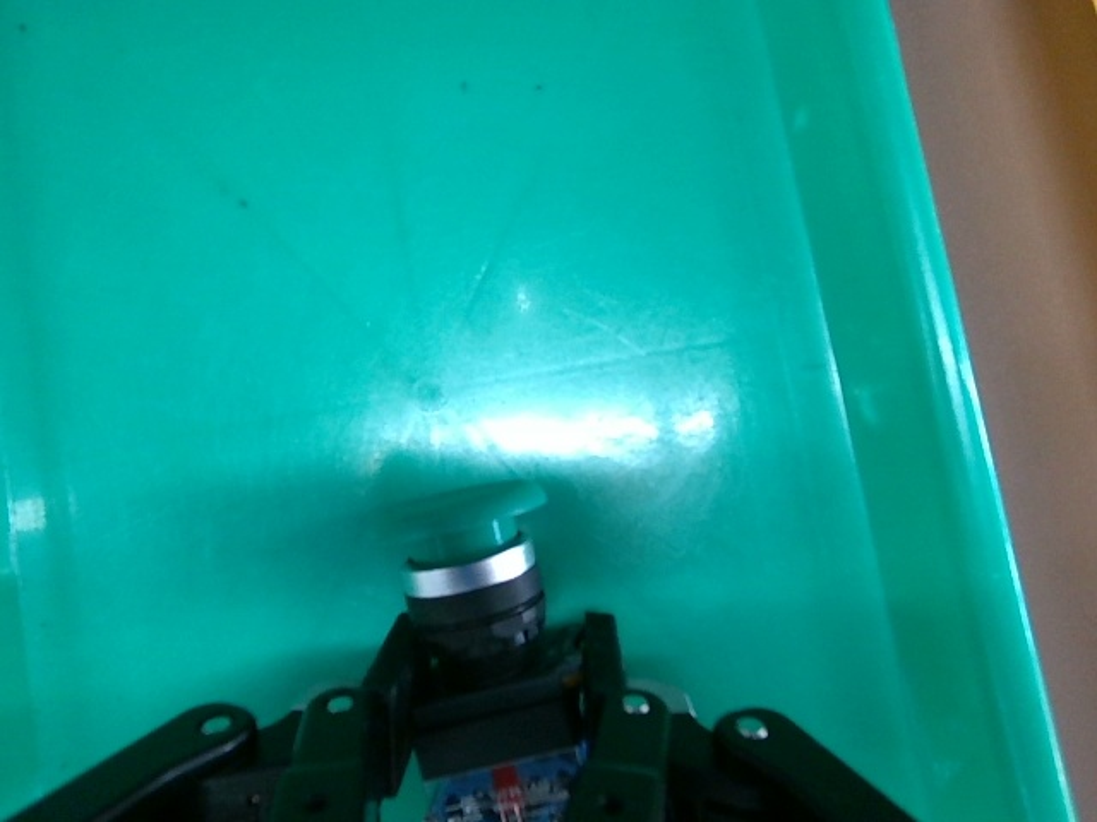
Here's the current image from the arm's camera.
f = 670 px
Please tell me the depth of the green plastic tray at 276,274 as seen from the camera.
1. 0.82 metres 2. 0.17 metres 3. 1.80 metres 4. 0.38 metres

2

